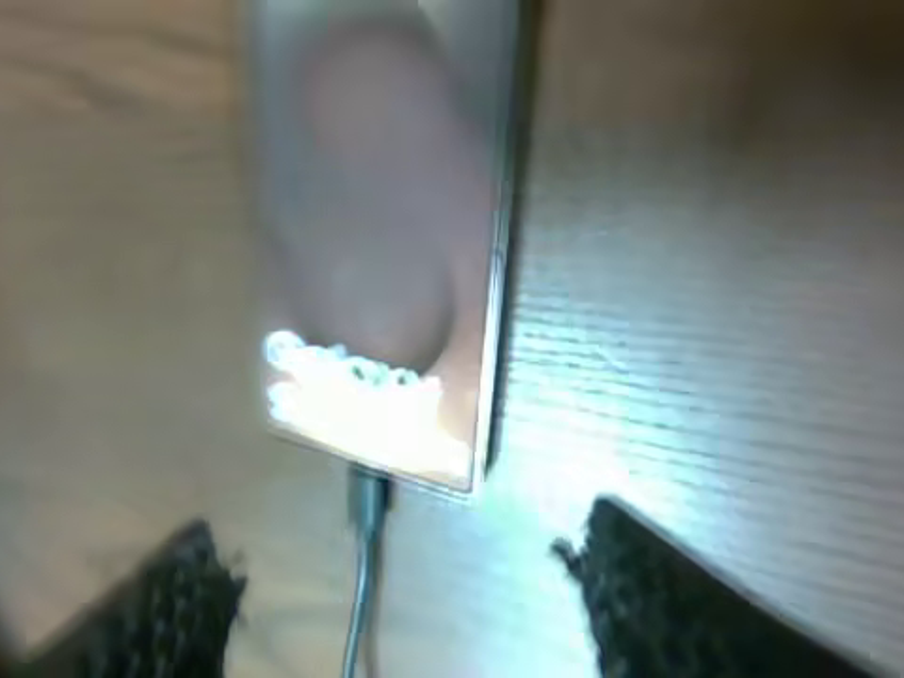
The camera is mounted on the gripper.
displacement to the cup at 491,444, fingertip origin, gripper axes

cup not visible

Locate the phone with one point.

371,225

